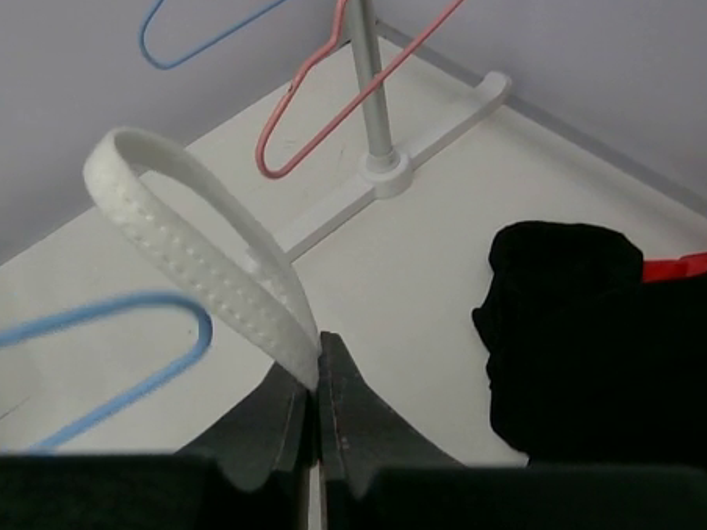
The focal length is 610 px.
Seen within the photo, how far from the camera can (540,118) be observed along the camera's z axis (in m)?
0.70

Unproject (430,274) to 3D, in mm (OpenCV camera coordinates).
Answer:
(74, 9, 597)

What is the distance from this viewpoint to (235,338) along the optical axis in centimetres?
59.1

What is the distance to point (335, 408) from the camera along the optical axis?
0.10 metres

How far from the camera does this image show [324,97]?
0.80 m

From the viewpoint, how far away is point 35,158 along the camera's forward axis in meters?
0.73

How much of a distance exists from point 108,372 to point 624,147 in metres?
0.57

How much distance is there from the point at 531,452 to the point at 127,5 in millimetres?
640

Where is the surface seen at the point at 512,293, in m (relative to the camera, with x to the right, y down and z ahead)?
(0.136, 0.025, 0.534)

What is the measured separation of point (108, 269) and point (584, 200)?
51.5 centimetres

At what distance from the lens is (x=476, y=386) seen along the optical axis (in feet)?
1.70

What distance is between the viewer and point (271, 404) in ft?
0.32

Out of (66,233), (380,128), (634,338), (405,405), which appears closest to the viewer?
(634,338)

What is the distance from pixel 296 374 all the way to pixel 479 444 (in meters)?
0.41

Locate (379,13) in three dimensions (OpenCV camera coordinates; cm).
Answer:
(3.6, -35.7, 87.3)

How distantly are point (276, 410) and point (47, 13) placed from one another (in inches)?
27.82

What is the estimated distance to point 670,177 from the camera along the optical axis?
0.62 meters

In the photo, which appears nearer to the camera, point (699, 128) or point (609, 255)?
point (609, 255)

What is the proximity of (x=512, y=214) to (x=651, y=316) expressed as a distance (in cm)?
20.8

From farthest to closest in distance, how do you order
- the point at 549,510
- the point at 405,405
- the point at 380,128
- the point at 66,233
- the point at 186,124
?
the point at 186,124
the point at 66,233
the point at 380,128
the point at 405,405
the point at 549,510

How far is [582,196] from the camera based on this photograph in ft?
2.05

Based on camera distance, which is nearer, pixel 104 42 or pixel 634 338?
pixel 634 338

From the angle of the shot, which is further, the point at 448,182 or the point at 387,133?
the point at 448,182
